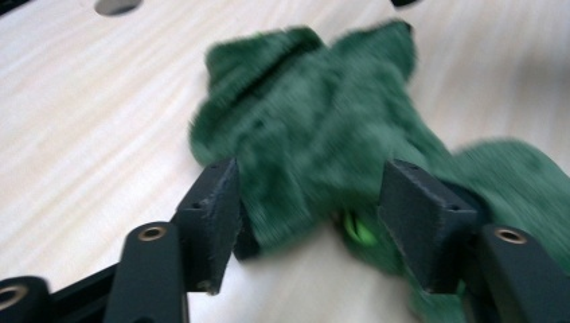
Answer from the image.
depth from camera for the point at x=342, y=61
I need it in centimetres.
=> 17.5 centimetres from the camera.
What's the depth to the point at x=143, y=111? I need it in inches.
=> It's about 9.0 inches away.
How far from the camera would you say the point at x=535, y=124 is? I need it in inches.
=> About 8.5 inches from the camera.
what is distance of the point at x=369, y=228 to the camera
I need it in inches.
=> About 6.2 inches from the camera.
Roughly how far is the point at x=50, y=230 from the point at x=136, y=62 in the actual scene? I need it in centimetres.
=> Close to 15.4 centimetres.
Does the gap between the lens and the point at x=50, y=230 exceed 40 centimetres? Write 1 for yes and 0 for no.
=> 0
